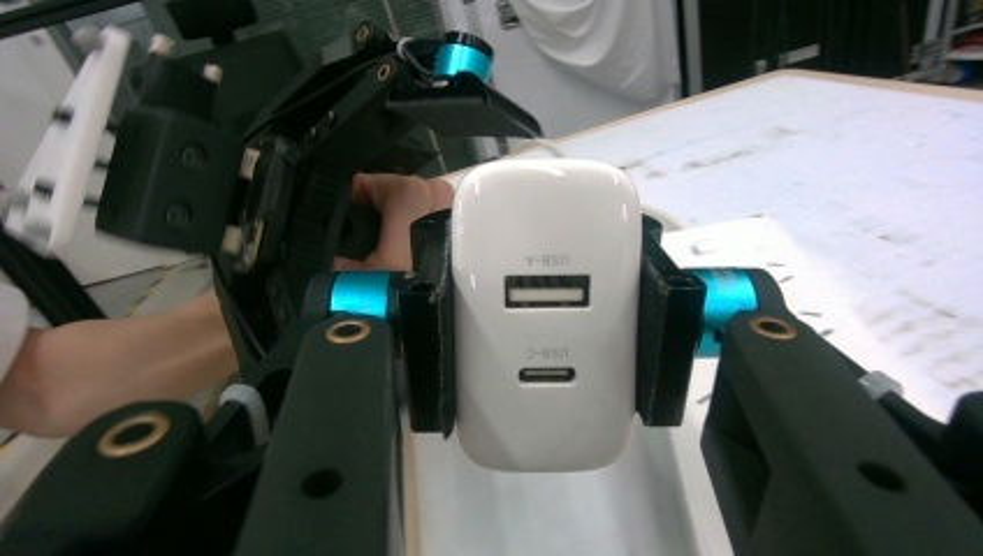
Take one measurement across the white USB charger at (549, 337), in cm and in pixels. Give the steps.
True size ≈ 5.9 cm
Edges: (549, 161), (549, 471)
Apparent size = 471 - 161 = 310 px
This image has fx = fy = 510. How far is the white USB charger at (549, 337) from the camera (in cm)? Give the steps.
Depth = focal length × true size / apparent size = 510 × 5.9 / 310 = 9.7 cm
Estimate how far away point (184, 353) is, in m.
0.287
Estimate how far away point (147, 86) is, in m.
0.156
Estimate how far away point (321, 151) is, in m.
0.167
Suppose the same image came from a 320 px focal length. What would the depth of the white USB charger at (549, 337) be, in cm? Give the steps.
Depth = focal length × true size / apparent size = 320 × 5.9 / 310 = 6.1 cm
